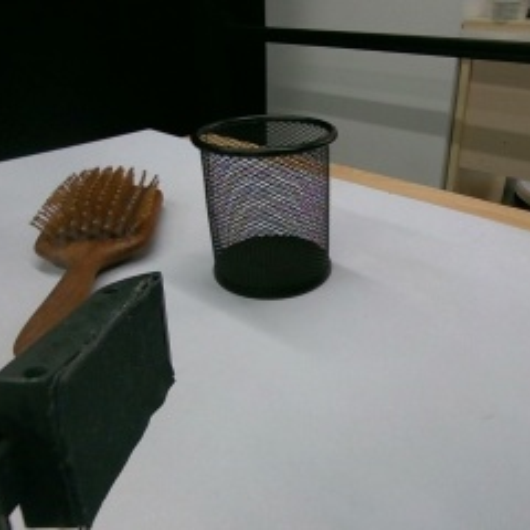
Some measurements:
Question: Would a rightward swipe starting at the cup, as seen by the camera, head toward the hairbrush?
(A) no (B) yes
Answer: (A) no

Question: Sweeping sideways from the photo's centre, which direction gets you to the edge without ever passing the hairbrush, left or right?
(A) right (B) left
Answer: (A) right

